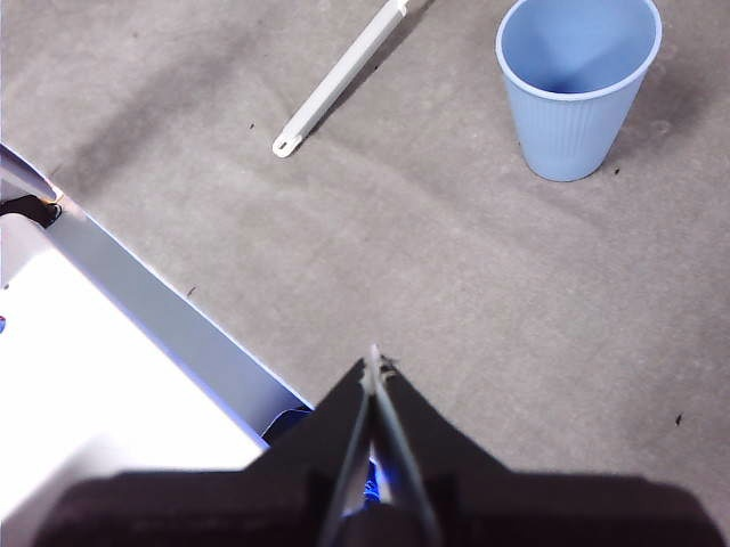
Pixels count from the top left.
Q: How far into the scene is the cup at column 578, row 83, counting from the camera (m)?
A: 0.334 meters
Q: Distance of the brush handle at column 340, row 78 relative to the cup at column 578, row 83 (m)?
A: 0.200 meters
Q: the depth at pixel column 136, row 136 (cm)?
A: 49.2 centimeters
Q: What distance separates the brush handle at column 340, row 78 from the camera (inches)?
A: 17.4 inches
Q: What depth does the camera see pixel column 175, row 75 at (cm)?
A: 50.6 centimeters
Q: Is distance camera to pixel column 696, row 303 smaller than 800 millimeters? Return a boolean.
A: true
